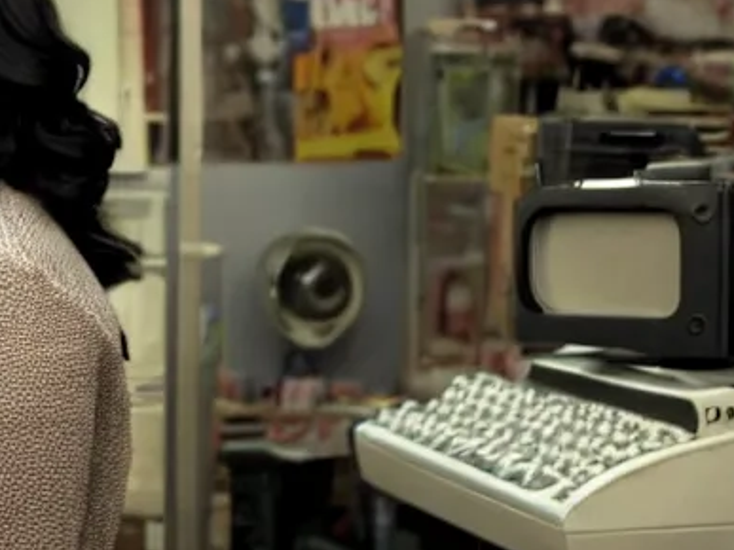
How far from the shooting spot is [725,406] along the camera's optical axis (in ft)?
7.22

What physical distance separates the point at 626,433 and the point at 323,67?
3.93 ft

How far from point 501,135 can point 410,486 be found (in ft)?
2.93

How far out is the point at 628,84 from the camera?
321 cm

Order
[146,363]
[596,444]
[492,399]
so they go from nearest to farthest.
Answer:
[596,444]
[492,399]
[146,363]

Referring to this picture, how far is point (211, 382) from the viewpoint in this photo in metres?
3.17

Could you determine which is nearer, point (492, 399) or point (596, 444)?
point (596, 444)

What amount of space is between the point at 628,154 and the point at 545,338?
17.5 inches

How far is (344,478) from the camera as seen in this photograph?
3196mm

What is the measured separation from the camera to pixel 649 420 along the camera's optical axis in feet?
7.38

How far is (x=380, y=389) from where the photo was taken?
127 inches

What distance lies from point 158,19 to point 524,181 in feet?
2.38

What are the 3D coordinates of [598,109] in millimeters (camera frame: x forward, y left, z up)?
(3185, -422, 303)

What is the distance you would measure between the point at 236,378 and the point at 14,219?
1.90 metres

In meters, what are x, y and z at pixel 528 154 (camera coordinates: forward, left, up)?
(3.14, -0.29, 0.22)

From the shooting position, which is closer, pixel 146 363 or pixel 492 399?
pixel 492 399

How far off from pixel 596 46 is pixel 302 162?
580 mm

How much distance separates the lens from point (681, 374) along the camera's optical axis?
7.70 feet

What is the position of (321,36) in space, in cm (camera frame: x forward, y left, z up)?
(317, 8, 44)

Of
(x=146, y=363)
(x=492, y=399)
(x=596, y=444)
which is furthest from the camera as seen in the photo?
(x=146, y=363)

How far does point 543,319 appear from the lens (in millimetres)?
2545

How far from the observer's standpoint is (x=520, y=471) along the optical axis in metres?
2.21

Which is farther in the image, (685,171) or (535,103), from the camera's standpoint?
(535,103)
